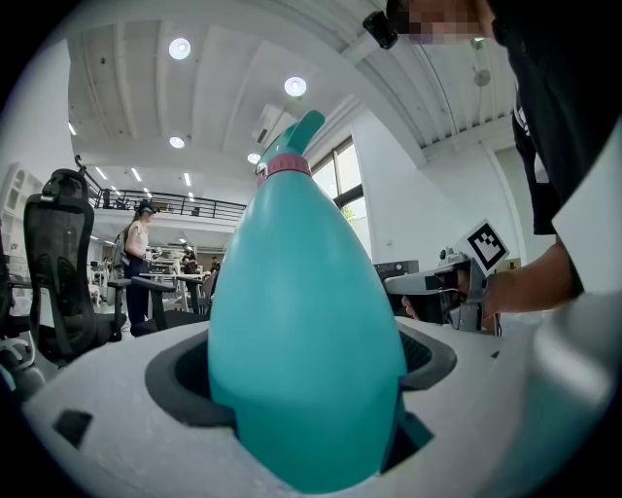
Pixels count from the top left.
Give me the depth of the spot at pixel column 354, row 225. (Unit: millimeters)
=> 2926
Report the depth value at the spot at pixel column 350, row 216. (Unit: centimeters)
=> 302
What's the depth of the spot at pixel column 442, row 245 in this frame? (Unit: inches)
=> 57
